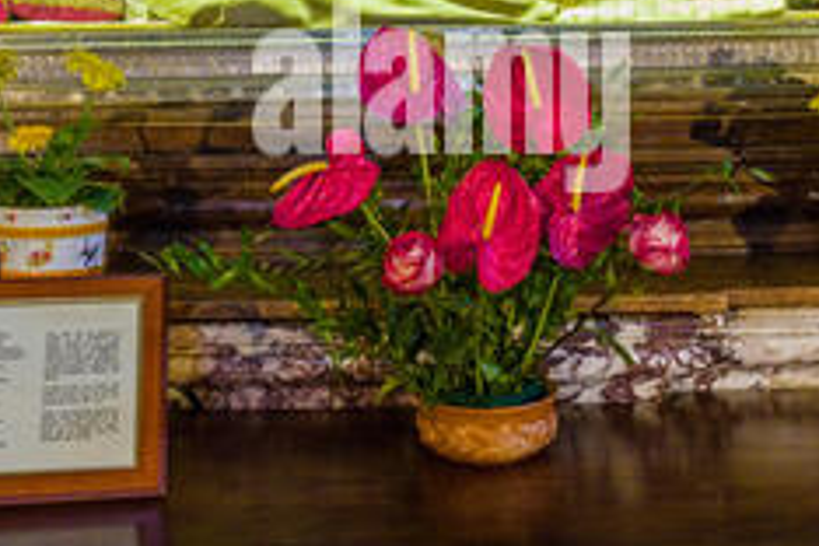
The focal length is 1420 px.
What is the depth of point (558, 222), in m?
1.71
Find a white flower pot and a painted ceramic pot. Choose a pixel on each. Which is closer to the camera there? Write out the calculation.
White flower pot: pixel (50, 243), depth ≈ 201.4 cm
Painted ceramic pot: pixel (488, 432), depth ≈ 179.8 cm
Comparison: 179.8 < 201.4
Closer: painted ceramic pot
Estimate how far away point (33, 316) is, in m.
1.84
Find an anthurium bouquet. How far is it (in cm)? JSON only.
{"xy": [460, 232], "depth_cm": 168.1}
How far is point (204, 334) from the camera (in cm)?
202.8
